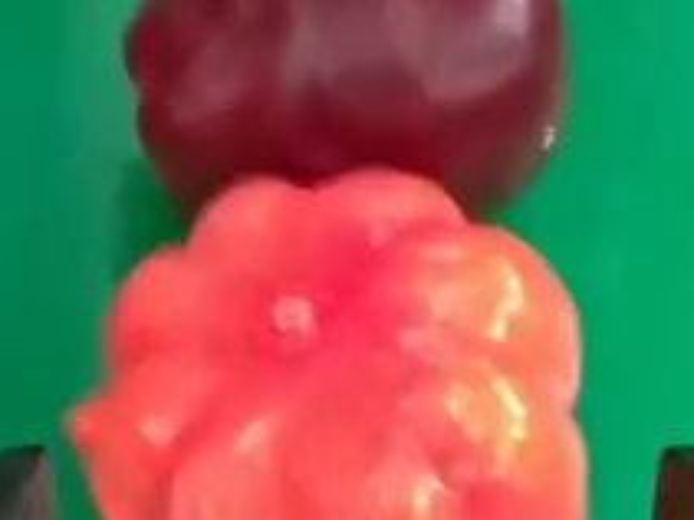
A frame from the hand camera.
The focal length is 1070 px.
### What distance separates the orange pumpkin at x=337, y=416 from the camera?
The depth is 5.7 in.

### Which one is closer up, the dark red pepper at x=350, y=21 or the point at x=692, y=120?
The nearer one is the dark red pepper at x=350, y=21.

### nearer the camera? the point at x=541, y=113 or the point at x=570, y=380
Pretty sure it's the point at x=570, y=380.

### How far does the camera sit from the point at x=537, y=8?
About 7.9 in from the camera.

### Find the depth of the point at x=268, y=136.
That's 7.7 in.

